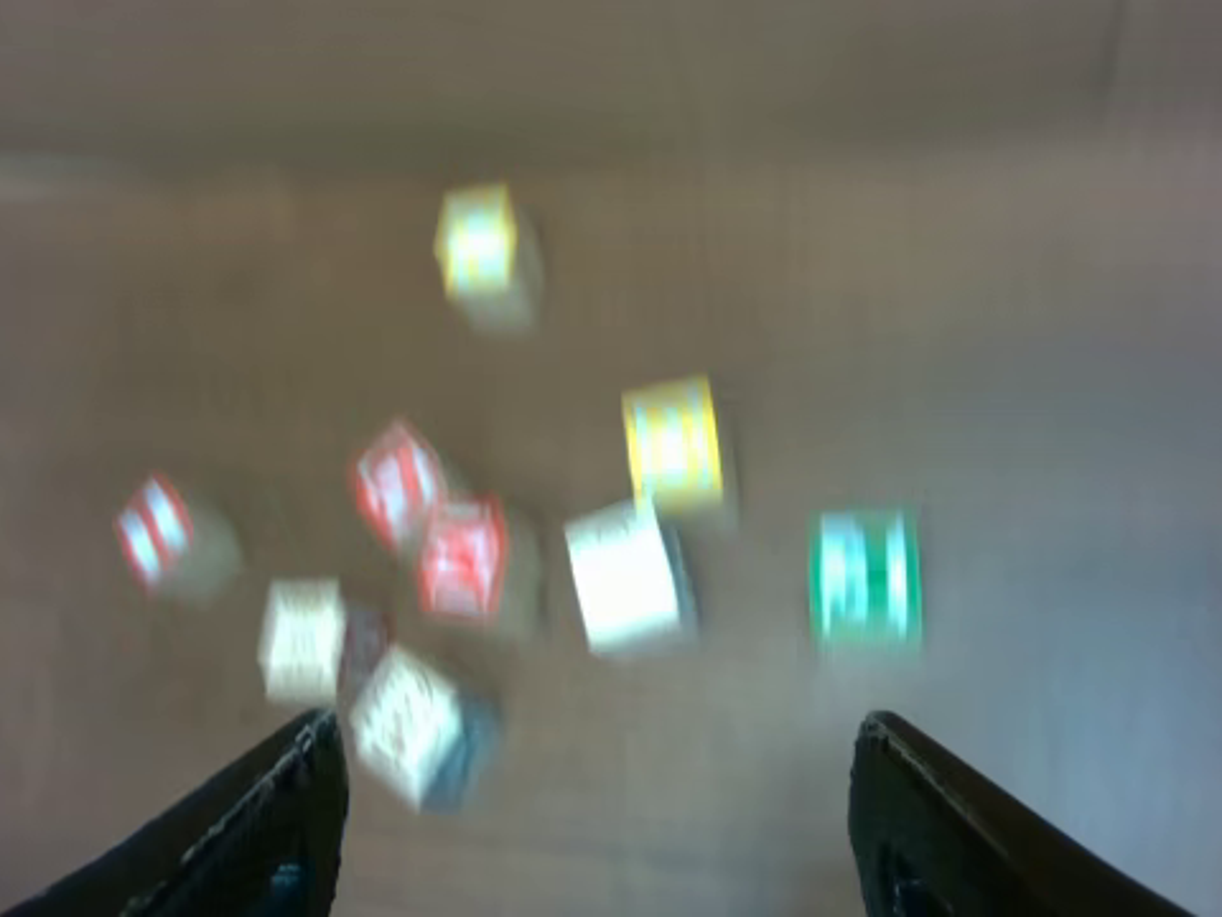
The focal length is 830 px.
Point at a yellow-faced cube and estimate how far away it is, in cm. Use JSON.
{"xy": [678, 467], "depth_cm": 26.5}
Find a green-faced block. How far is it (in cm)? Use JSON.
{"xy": [864, 551], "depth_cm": 23.4}
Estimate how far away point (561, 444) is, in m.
0.321
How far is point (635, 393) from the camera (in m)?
0.318
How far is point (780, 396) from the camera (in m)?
0.297
